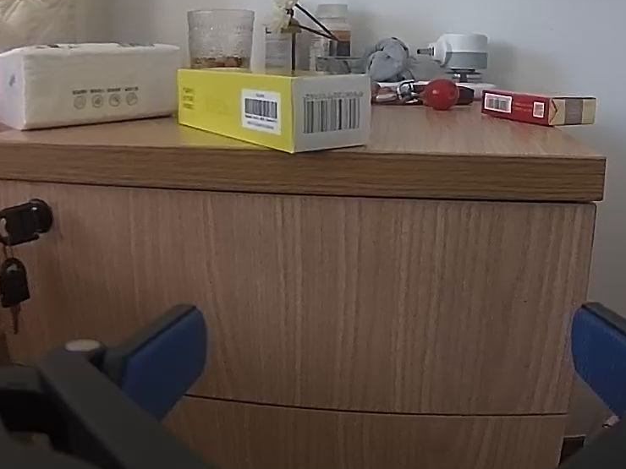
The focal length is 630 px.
Which way should the wrist camera pan, left or right, to push the white tissue pack out of the image soonest?
Answer:
right
To centre the white tissue pack, which direction would be counterproductive to pan, right or left?
Answer:
right
